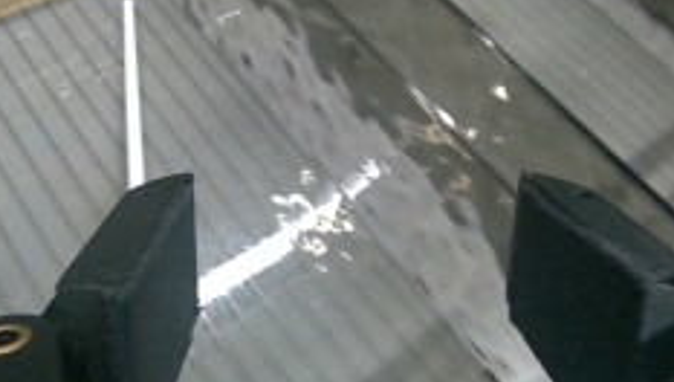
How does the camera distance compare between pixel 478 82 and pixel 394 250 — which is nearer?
pixel 478 82

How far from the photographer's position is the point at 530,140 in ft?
0.662

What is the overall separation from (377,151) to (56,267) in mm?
116

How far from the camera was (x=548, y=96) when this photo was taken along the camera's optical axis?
0.189m

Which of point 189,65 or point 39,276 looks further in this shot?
point 189,65

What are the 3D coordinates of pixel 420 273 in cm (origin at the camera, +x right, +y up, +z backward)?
(3.0, -2.9, -22.8)

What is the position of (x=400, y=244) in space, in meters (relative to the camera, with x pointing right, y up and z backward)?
(0.022, -0.019, -0.228)

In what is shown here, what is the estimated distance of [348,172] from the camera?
23.3 centimetres

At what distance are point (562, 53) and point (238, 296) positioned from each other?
199 millimetres

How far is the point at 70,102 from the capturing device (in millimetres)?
240

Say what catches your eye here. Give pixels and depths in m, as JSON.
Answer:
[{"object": "white stick", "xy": [131, 94], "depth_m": 0.248}]

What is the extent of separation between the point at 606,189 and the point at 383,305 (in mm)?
84

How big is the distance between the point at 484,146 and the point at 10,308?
0.552 ft

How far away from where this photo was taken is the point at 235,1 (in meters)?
0.238

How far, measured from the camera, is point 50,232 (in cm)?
21.5

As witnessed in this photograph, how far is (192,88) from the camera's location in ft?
0.837

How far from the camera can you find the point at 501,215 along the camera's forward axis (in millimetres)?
178

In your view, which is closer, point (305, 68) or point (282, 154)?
point (305, 68)
